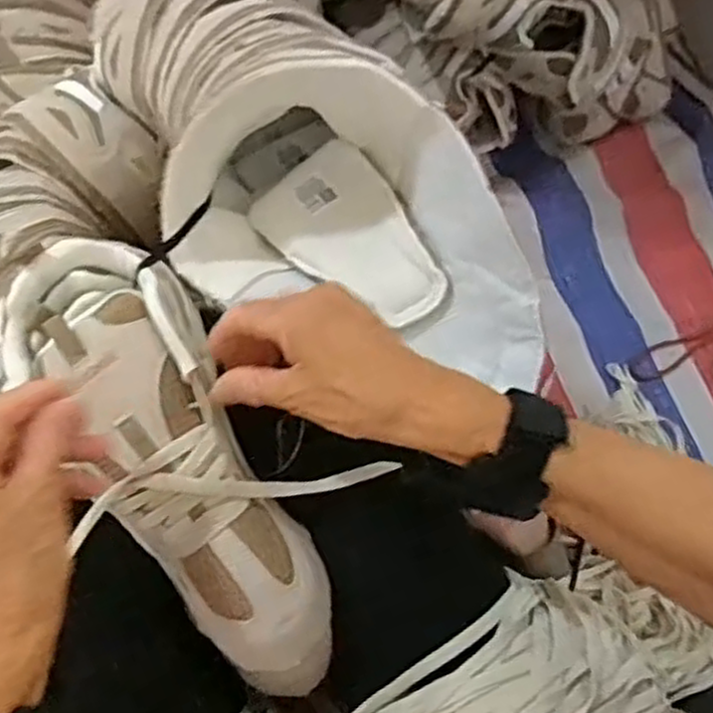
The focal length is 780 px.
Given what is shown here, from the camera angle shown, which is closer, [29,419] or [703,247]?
[29,419]

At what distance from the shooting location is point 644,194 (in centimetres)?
94.9

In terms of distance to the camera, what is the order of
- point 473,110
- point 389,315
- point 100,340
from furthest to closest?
1. point 473,110
2. point 389,315
3. point 100,340

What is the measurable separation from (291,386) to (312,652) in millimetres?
153

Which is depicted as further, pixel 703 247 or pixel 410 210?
pixel 703 247

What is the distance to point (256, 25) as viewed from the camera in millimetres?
571

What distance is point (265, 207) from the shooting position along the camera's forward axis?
520 mm

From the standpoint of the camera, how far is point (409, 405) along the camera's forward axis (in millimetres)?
358

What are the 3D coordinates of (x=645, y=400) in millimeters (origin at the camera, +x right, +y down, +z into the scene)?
(301, 52, 862)

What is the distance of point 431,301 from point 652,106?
58.4cm

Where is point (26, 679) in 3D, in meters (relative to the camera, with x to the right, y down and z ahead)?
(-0.130, 0.128, 0.280)

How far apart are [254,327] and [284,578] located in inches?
5.19

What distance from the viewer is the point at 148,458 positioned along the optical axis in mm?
387

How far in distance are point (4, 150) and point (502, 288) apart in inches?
15.01

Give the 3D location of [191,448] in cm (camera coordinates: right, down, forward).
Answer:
(-8.7, 4.9, 39.4)

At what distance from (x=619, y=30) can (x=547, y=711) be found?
664 millimetres

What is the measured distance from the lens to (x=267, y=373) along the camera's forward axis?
383mm

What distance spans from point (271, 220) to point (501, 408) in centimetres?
23.0

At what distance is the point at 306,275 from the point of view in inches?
19.48

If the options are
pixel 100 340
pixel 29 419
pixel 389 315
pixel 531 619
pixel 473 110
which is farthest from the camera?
pixel 473 110

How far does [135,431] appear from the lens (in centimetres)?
38.5

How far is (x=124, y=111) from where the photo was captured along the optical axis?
0.605m

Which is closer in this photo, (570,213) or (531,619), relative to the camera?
(531,619)
